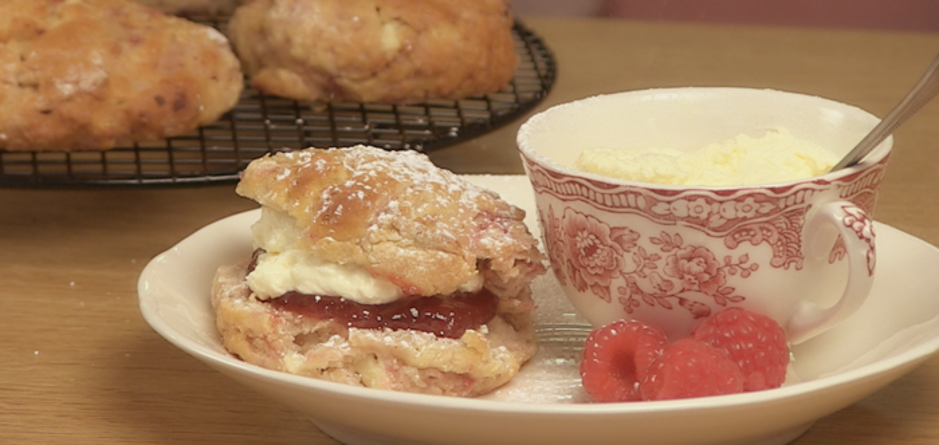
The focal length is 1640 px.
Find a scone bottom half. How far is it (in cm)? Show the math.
Position in the image: (381, 275)
Edges: (220, 267), (534, 304)
Size in pixels = √((534 - 220)² + (304 - 267)²) = 316 px
Actual size ≈ 7.7 cm
Depth = focal length × actual size / size in pixels = 1640 × 7.7 / 316 = 40.0 cm
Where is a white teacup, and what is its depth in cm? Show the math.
Position in the image: (706, 224)
Edges: (534, 189), (872, 232)
Size in pixels = √((872 - 534)² + (232 - 189)²) = 341 px
Actual size ≈ 8.3 cm
Depth = focal length × actual size / size in pixels = 1640 × 8.3 / 341 = 39.9 cm
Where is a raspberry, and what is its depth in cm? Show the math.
Position in the image: (691, 373)
Edges: (640, 384), (739, 369)
Size in pixels = √((739 - 640)² + (384 - 369)²) = 100 px
Actual size ≈ 2.3 cm
Depth = focal length × actual size / size in pixels = 1640 × 2.3 / 100 = 37.7 cm
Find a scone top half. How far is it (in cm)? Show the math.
Position in the image: (384, 229)
Edges: (236, 189), (542, 259)
Size in pixels = √((542 - 236)² + (259 - 189)²) = 314 px
Actual size ≈ 7.7 cm
Depth = focal length × actual size / size in pixels = 1640 × 7.7 / 314 = 40.2 cm
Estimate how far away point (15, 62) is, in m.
0.500
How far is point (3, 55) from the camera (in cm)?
50.1
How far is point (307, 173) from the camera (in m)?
0.411
